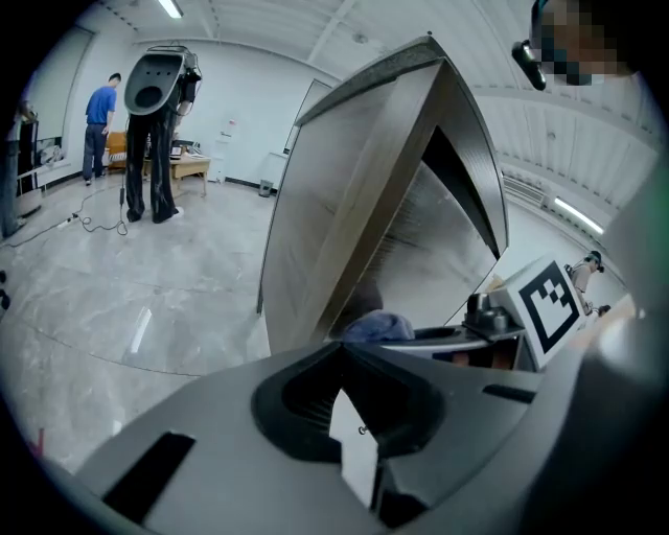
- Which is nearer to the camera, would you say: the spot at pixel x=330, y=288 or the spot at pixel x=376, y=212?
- the spot at pixel x=376, y=212
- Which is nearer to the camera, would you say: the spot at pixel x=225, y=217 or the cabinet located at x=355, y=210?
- the cabinet located at x=355, y=210
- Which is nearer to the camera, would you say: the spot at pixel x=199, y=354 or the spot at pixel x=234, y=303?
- the spot at pixel x=199, y=354
